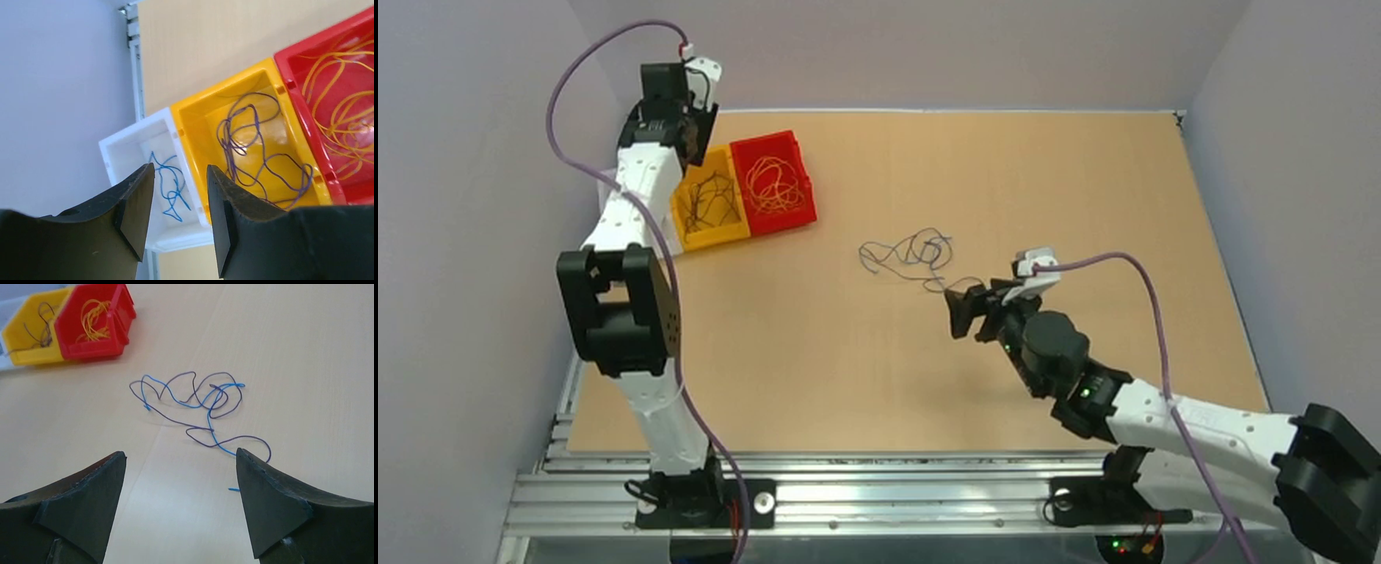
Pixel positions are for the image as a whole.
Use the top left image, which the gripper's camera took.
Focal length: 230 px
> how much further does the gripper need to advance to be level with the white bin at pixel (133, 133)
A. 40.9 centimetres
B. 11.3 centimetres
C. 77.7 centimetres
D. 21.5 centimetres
B
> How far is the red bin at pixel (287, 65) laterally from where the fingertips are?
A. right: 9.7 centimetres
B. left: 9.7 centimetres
A
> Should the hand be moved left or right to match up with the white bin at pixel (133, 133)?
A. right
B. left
B
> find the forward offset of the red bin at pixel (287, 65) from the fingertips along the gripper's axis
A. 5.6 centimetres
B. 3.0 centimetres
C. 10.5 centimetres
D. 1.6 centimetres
C
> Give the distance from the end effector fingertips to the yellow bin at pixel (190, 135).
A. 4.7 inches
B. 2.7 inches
A
